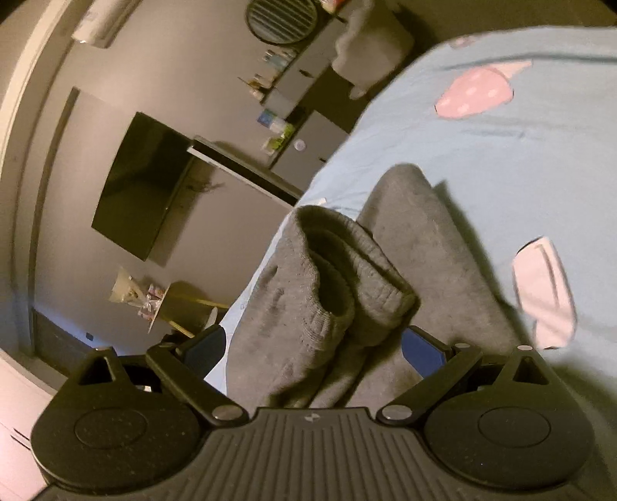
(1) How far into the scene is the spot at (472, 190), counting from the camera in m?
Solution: 0.23 m
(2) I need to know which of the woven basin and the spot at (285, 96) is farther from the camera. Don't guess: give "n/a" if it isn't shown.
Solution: n/a
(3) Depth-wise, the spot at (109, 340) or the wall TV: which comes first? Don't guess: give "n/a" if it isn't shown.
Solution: The wall TV
